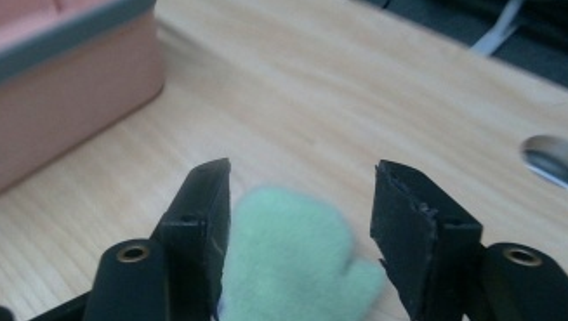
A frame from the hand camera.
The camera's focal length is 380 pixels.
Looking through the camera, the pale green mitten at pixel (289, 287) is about 7 inches away.
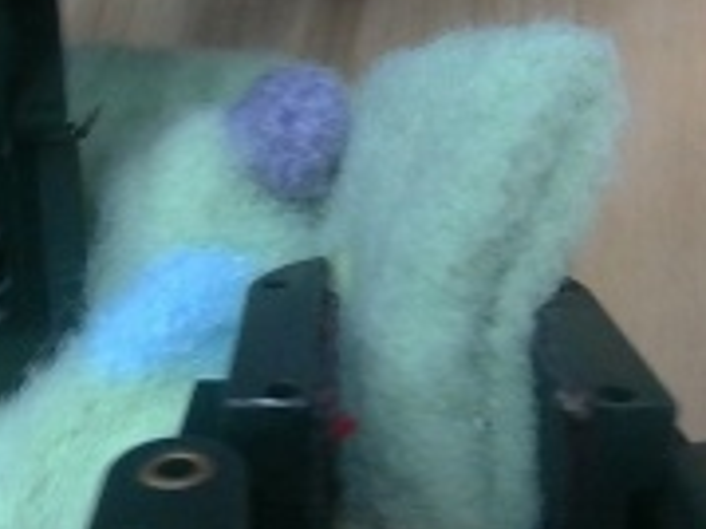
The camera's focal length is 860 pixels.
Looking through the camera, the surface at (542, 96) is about 3 inches away.
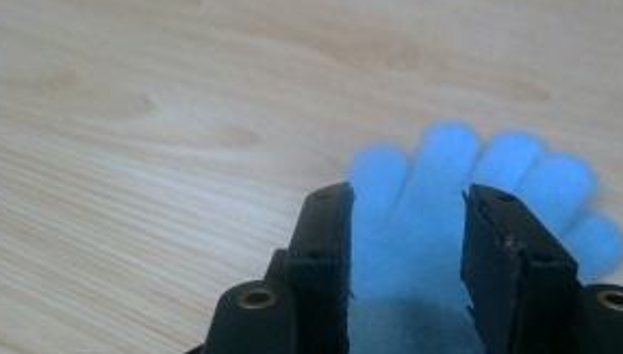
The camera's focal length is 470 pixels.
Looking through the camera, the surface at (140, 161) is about 7 inches away.
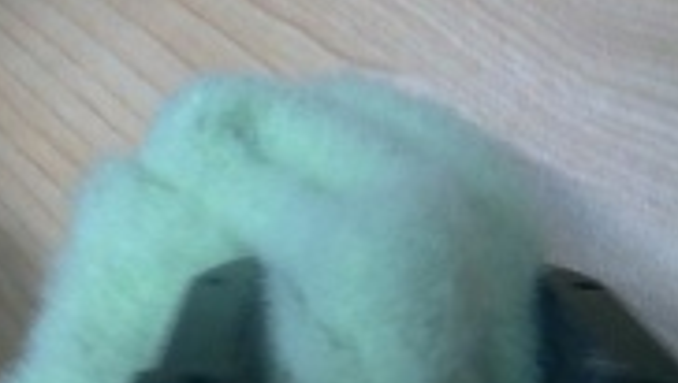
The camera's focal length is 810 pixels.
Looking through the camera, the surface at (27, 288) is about 6 inches away.
